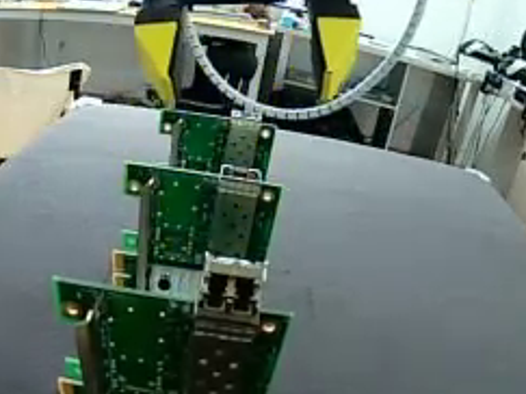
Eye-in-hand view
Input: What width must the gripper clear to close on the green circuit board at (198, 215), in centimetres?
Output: 5 centimetres
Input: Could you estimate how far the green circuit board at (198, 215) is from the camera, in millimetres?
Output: 188 millimetres
